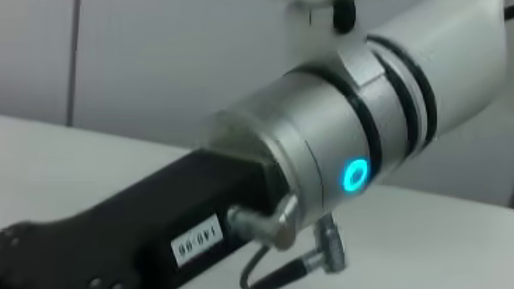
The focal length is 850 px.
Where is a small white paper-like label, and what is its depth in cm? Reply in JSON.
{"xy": [192, 243], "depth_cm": 28.5}
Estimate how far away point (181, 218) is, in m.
0.28
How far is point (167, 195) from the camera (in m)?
0.29
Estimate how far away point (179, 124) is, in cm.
72.3
